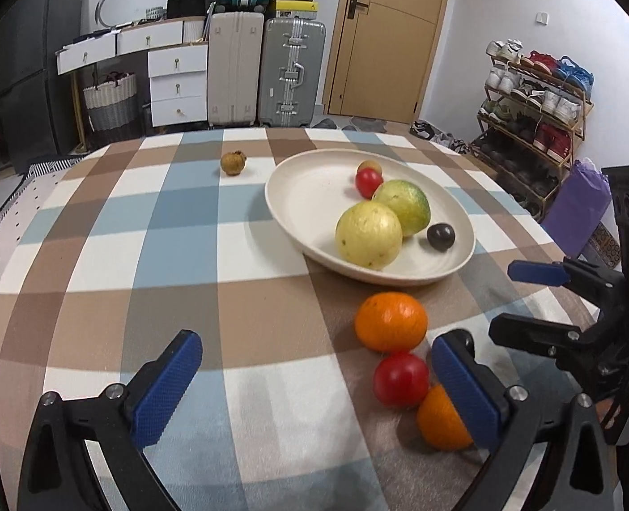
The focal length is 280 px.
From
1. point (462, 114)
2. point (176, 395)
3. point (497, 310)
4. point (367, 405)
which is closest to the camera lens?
point (176, 395)

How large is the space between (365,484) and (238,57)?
5.441ft

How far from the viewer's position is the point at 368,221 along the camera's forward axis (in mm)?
174

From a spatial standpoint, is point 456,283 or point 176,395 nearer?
point 176,395

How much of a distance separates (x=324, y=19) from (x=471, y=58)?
1.15m

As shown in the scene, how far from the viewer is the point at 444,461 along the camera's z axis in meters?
0.11

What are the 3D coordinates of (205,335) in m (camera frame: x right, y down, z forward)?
(-0.066, 0.048, 0.153)

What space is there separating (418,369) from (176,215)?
0.23 meters

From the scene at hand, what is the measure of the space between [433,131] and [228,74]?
1.61m

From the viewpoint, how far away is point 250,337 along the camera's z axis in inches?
6.19

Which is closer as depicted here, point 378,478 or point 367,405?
point 378,478

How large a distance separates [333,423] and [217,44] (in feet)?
5.33

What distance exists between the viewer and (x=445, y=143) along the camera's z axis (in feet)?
5.50

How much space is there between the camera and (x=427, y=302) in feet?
0.64

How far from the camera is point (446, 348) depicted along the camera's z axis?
0.313 feet

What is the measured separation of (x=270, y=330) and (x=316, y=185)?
171 mm

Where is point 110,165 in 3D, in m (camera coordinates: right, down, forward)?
(-0.277, -0.122, 0.284)

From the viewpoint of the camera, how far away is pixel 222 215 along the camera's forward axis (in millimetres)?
235

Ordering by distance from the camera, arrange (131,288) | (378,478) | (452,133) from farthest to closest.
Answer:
(452,133) > (131,288) > (378,478)

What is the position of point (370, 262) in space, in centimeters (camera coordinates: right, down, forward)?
(3.7, 0.5, 18.0)

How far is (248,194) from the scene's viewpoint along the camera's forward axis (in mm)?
263

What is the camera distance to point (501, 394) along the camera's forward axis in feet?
0.20

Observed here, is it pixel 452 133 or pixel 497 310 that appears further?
pixel 452 133
